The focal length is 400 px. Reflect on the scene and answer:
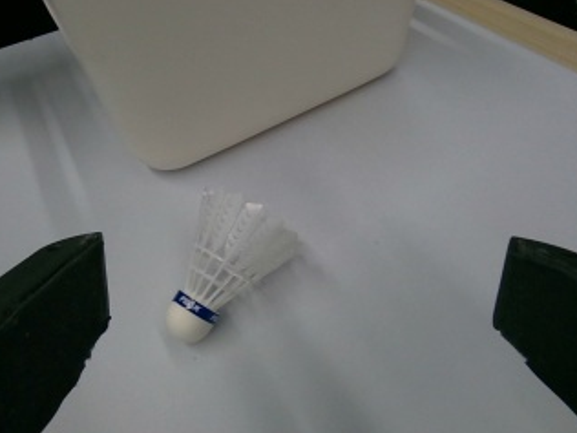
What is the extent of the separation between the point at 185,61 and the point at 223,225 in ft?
0.32

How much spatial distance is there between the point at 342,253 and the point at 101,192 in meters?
0.18

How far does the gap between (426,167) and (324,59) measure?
0.10m

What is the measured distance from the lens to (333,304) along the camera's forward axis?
8.94 inches

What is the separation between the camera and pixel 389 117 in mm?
318

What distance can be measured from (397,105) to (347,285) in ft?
0.55

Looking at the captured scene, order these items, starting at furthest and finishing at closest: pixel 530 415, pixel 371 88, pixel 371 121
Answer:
pixel 371 88, pixel 371 121, pixel 530 415

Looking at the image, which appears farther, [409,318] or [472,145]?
[472,145]

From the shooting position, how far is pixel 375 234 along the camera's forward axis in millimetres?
253

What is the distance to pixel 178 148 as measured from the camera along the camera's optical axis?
0.871 feet

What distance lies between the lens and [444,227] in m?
0.26

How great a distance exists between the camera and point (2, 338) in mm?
54

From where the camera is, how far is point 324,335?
216 mm

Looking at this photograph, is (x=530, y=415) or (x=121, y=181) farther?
(x=121, y=181)

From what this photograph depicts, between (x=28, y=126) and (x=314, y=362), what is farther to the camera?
(x=28, y=126)

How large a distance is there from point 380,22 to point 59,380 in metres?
0.30

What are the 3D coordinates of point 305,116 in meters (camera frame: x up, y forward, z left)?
(0.081, 0.323, -0.014)

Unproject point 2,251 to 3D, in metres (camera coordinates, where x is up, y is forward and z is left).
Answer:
(-0.023, 0.252, 0.192)

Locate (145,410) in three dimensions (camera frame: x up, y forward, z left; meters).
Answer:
(-0.098, 0.196, 0.073)

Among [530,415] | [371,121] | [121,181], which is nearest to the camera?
[530,415]

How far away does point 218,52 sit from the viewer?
22.8 cm

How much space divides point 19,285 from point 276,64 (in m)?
0.23

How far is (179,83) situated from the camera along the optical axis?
0.753 ft
